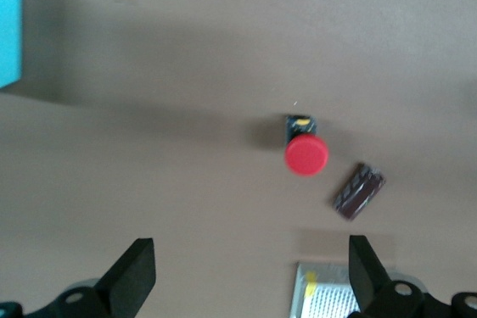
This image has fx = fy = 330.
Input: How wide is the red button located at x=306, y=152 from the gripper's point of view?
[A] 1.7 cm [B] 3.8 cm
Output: B
